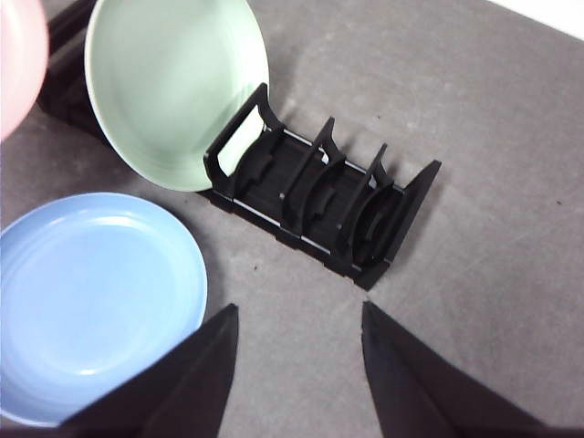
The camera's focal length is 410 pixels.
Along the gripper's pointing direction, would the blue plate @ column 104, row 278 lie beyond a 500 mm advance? Nope.
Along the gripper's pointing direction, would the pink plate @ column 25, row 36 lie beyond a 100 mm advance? Yep.
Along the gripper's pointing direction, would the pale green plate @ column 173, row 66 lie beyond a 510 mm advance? Nope.
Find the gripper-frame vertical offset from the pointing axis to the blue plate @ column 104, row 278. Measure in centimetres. The TCP, moving up or down in the gripper's frame to center on the blue plate @ column 104, row 278, needs to go 11.8 cm down.
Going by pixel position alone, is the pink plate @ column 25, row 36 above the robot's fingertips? Yep.
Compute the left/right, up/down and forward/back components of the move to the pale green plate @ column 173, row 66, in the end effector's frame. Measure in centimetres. Move the gripper 11.6 cm left, 6.5 cm up and 30.1 cm forward.
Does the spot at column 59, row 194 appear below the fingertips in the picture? Nope.
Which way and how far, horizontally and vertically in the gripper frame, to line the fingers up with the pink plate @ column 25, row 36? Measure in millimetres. In the gripper's own frame, pointing the fingers straight at the pink plate @ column 25, row 36 calls for a shift of 184 mm left and 86 mm up.
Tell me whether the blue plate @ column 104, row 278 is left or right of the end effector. Easy: left.
